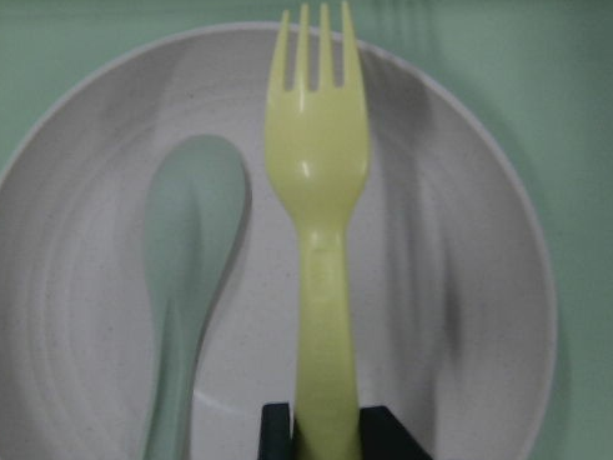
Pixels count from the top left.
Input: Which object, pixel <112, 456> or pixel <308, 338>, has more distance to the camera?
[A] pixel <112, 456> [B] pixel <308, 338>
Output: [A] pixel <112, 456>
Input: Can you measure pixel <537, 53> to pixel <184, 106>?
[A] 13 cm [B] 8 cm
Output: [A] 13 cm
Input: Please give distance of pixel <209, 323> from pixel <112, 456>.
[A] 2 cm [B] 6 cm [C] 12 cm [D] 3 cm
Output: [B] 6 cm
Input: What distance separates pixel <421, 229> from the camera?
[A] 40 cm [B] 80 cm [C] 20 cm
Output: [C] 20 cm
